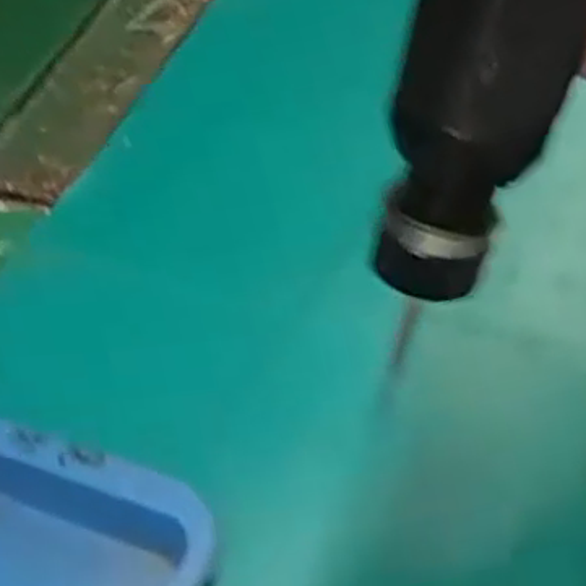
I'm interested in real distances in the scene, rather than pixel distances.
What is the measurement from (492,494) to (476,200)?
0.546 ft

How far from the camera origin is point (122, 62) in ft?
1.586

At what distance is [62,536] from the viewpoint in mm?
312

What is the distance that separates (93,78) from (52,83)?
0.021 metres

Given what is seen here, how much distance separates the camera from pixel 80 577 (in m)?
0.303

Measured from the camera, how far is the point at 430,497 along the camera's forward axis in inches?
13.30

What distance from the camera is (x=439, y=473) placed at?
0.338 meters

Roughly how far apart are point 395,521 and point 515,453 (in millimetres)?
49

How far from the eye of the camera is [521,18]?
6.77 inches

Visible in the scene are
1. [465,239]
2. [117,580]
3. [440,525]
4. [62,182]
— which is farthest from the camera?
[62,182]

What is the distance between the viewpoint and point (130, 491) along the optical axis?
11.81 inches

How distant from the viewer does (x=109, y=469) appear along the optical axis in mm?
305

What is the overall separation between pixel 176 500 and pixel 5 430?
0.205 feet

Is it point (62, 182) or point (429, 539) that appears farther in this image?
point (62, 182)

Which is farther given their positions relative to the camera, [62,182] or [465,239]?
[62,182]

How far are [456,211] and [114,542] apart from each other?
0.567 ft

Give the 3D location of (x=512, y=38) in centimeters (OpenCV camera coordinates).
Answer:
(3.8, -4.4, 17.2)

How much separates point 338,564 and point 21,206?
20.4 cm

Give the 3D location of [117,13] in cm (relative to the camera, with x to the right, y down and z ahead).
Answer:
(-8.9, -14.2, 50.9)

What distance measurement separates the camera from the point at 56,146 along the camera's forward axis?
44.3 cm

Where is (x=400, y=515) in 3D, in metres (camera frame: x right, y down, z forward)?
(0.038, 0.079, 0.341)

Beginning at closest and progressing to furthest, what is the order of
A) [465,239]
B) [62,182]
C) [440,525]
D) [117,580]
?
1. [465,239]
2. [117,580]
3. [440,525]
4. [62,182]
